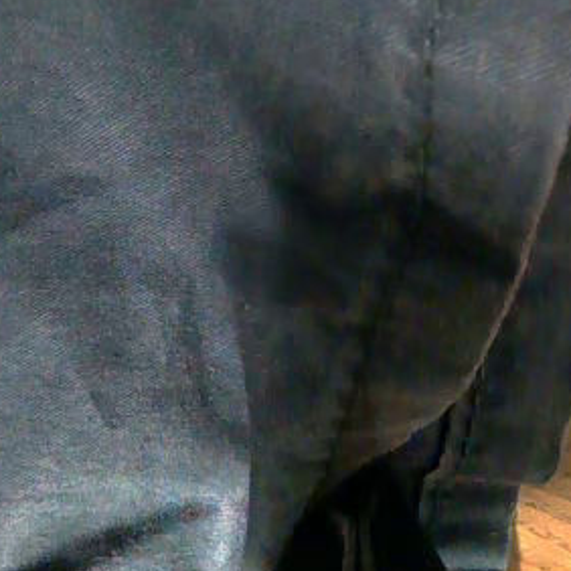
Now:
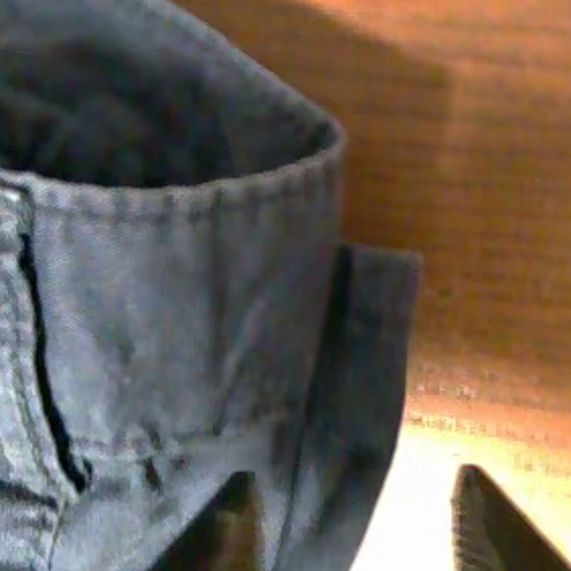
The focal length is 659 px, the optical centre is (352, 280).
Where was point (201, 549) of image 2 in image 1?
on the gripper
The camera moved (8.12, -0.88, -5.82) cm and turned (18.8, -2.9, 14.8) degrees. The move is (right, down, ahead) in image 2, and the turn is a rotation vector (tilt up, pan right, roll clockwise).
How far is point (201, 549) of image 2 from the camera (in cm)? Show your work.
Match in image 1: it moves with the camera, so can't triangulate
Depth: about 7.3 cm
